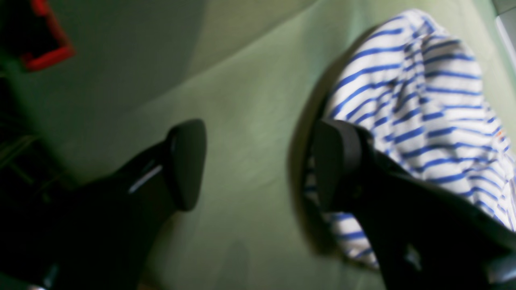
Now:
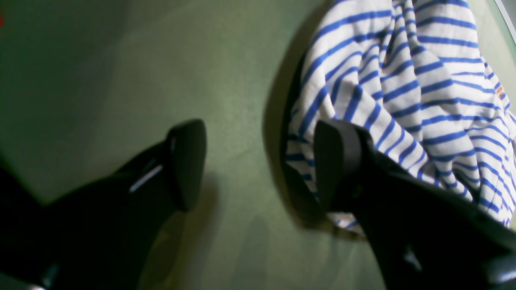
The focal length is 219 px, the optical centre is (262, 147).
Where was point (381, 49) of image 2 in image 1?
[392, 96]
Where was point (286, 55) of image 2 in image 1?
[310, 99]
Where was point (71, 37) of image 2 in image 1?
[139, 78]
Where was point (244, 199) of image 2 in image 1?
[266, 224]
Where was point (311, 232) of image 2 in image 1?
[323, 258]
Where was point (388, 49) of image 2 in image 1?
[399, 96]
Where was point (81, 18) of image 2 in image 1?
[147, 64]
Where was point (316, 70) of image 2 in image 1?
[337, 117]
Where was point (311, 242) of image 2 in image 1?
[322, 268]
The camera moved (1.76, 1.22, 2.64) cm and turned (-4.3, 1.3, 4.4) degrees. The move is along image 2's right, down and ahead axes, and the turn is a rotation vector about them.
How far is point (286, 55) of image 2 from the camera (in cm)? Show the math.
Same point in image 1: (310, 99)
Lens distortion: small
With the camera's turn undone = (310, 99) rotated by (4.3, -1.3, -4.4) degrees = (301, 78)
Shift in y = 78 - 55 = 23 px
Pixels from centre = 78 - 147 = -69 px
Depth = (focal length · move down - pixels from centre · move ahead) / shift = (219 · 1.22 - (-69) · 2.64) / 23 = (267.18 - (-182.16)) / 23 = 449.34 / 23 = 19.5 cm
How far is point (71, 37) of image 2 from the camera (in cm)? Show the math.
Same point in image 1: (139, 78)
Lens distortion: small
With the camera's turn undone = (139, 78) rotated by (4.3, -1.3, -4.4) degrees = (123, 69)
Shift in x = 123 - 71 = 52 px
Pixels from centre = 123 - 262 = -139 px
Depth = (focal length · move right - pixels from centre · move ahead) / shift = (219 · 1.76 - (-139) · 2.64) / 52 = (385.44 - (-366.96)) / 52 = 752.4 / 52 = 14.5 cm
